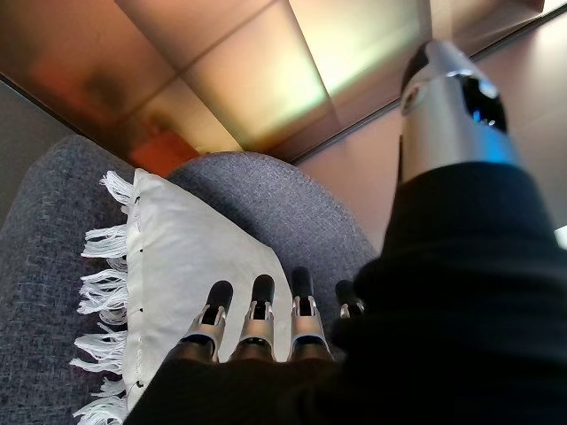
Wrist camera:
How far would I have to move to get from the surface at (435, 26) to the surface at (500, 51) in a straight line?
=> approx. 31.1 cm
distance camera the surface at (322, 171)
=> approx. 125.4 cm
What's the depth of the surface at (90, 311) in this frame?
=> approx. 34.4 cm
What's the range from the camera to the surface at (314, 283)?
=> approx. 77.0 cm
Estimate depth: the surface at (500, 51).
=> approx. 106.7 cm
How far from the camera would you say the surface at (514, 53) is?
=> approx. 103.8 cm
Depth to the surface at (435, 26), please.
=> approx. 100.1 cm
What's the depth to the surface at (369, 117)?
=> approx. 124.6 cm
